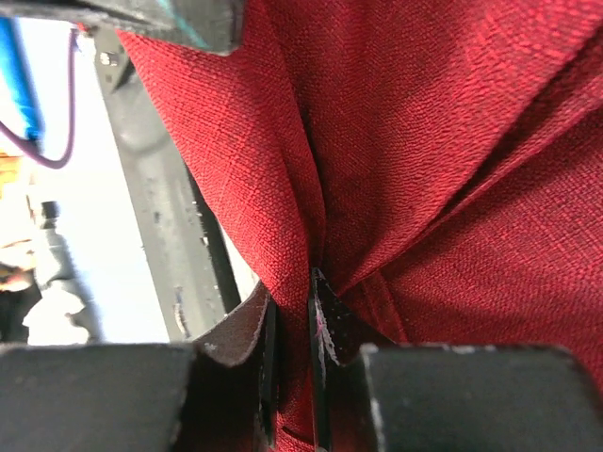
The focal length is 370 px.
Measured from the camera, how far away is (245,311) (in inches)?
3.93

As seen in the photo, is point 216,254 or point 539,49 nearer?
point 539,49

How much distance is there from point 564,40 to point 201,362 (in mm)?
87

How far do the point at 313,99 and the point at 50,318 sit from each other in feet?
2.12

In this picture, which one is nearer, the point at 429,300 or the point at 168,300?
the point at 429,300

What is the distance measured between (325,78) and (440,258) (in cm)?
6.5

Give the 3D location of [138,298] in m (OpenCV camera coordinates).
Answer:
(-0.160, 0.072, 0.365)

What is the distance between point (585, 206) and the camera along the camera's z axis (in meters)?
0.08

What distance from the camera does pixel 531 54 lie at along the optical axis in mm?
76

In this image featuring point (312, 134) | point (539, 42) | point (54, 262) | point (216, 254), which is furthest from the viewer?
point (54, 262)

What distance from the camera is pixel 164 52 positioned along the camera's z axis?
93 mm

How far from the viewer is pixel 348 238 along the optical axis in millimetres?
126

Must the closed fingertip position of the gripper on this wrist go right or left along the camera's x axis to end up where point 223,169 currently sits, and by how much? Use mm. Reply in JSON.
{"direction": "left", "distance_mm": 19}

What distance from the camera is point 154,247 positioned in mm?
294

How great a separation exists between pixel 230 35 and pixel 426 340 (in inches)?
3.92

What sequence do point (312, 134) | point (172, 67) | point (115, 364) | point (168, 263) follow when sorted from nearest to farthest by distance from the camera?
point (115, 364) → point (172, 67) → point (312, 134) → point (168, 263)

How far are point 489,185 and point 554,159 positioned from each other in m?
0.01

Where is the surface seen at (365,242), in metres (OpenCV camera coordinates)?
(0.022, 0.005, 0.122)

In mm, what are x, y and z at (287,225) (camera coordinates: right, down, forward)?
(-3, 0, 103)

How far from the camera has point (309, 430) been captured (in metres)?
0.12

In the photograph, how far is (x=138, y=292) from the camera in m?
0.36

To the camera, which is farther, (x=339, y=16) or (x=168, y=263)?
(x=168, y=263)

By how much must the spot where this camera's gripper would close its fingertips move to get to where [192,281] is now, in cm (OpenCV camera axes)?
(-7.2, 1.7, 10.7)

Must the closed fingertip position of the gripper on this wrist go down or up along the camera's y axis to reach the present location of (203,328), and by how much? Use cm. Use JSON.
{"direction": "down", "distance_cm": 5.0}

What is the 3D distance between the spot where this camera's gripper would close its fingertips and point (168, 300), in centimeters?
18.0

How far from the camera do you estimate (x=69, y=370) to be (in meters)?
0.03

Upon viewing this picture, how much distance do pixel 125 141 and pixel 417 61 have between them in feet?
0.86
